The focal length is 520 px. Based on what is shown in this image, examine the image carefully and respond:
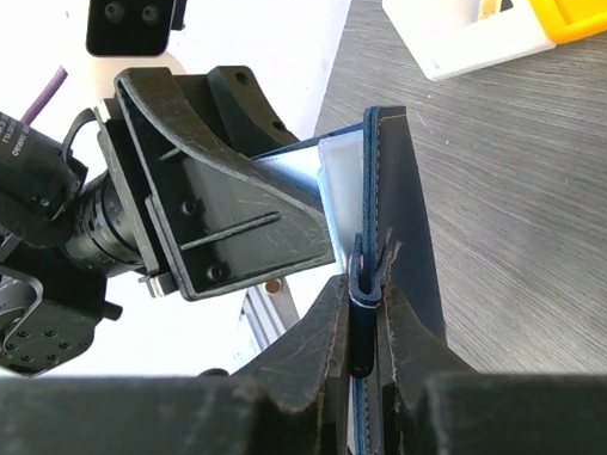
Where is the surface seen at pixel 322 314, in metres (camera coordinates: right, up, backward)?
(0.004, -0.019, -0.112)

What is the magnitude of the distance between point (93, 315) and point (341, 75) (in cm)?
41.3

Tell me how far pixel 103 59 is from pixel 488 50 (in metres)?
0.217

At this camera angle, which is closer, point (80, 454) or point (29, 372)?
point (80, 454)

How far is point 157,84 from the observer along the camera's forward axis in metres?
0.219

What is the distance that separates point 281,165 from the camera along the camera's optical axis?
197 millimetres

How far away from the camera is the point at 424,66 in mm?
374

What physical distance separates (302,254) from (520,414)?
0.550ft

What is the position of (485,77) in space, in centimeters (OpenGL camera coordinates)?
(13.4, 11.0, -36.3)

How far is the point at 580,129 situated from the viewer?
0.278 m

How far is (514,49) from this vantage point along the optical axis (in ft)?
0.961

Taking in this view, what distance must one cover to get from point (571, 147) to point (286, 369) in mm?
264

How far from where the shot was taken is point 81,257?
0.974 feet

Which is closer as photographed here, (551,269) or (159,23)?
(159,23)

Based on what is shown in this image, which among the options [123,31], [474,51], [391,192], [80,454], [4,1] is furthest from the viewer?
[4,1]

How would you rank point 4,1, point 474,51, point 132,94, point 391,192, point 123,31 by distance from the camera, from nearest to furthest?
point 391,192 → point 132,94 → point 123,31 → point 474,51 → point 4,1

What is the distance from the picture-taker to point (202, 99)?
0.803ft

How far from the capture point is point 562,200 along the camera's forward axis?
283 millimetres

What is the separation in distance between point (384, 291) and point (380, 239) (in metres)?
0.017

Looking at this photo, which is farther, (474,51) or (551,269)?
(474,51)

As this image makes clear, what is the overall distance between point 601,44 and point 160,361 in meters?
0.730

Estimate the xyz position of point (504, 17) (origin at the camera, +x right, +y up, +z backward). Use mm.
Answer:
(115, 120, -281)

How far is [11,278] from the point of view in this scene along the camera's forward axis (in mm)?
321
